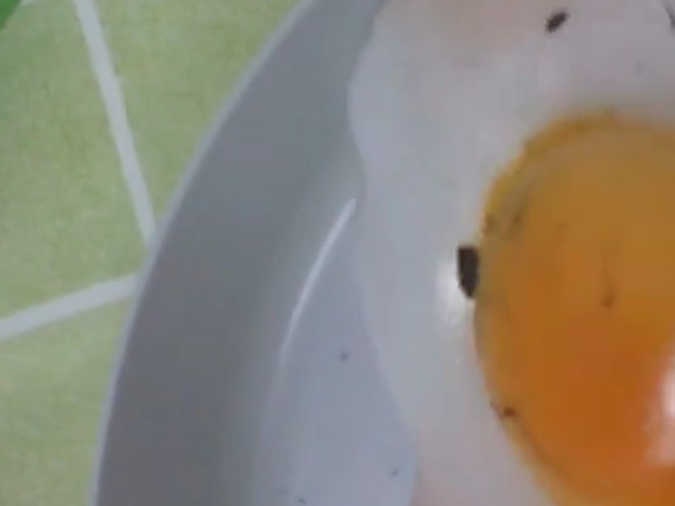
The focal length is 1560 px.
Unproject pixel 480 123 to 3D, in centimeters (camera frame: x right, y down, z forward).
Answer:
(1.1, -1.0, 12.3)

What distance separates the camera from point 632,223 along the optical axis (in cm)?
11.0

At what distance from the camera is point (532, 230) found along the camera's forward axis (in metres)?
0.115

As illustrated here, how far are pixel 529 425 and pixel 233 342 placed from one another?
0.072m

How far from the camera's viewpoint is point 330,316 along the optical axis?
0.181m

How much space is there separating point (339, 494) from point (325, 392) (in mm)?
12

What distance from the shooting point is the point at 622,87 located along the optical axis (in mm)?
116

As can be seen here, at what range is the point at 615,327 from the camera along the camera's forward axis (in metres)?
0.109

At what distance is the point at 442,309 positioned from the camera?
0.126 m

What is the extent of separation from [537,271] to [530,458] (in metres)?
0.014

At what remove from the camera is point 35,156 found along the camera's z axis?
205mm

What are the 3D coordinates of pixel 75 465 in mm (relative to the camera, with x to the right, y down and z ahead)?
(-35, 28, 207)

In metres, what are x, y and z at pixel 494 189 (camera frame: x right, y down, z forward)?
(0.012, -0.005, 0.121)

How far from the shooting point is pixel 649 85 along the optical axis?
11.4cm

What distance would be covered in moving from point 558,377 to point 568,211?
0.46 inches

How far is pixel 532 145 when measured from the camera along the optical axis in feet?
0.391
